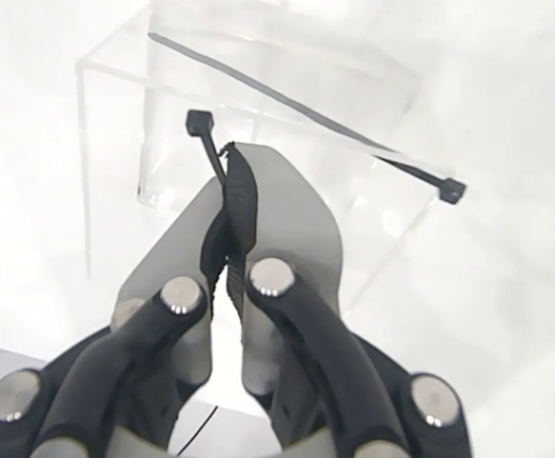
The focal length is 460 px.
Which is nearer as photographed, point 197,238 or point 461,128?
point 197,238

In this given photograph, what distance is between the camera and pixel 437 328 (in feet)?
0.710

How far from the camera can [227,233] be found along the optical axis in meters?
0.110

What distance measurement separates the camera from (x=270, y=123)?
5.74 inches

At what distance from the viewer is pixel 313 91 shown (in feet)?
0.444

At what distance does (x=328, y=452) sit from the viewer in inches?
2.53

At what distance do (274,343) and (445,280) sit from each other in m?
0.130

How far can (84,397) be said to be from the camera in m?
0.064

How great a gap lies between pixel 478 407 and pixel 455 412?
8.49 inches

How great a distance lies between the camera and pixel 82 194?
18.5cm

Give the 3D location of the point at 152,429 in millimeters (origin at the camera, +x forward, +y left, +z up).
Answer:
(76, 22, -34)

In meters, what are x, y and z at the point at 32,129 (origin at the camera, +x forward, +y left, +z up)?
(0.161, 0.099, 0.041)

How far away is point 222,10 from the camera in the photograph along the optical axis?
0.119m

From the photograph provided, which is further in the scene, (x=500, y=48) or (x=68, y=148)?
(x=68, y=148)

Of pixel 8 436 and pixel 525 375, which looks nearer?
pixel 8 436

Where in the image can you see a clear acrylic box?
(305,55)

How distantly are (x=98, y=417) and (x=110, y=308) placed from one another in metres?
0.204

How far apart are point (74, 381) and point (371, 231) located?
0.132m
